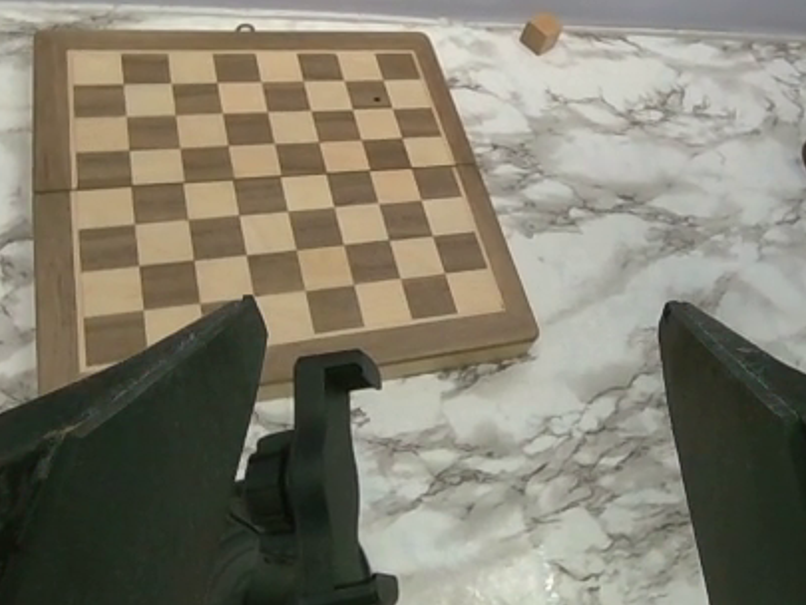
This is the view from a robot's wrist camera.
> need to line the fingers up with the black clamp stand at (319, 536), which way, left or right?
For the black clamp stand at (319, 536), it's left.
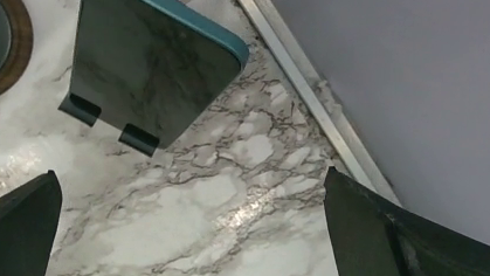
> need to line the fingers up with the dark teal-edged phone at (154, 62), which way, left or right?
For the dark teal-edged phone at (154, 62), it's left.
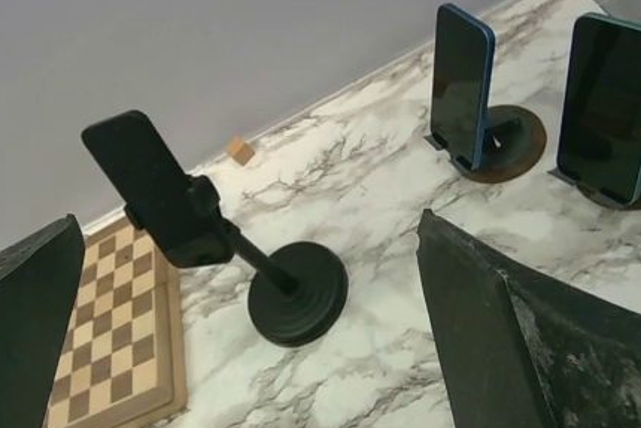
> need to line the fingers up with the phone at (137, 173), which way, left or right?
For the phone at (137, 173), it's left.
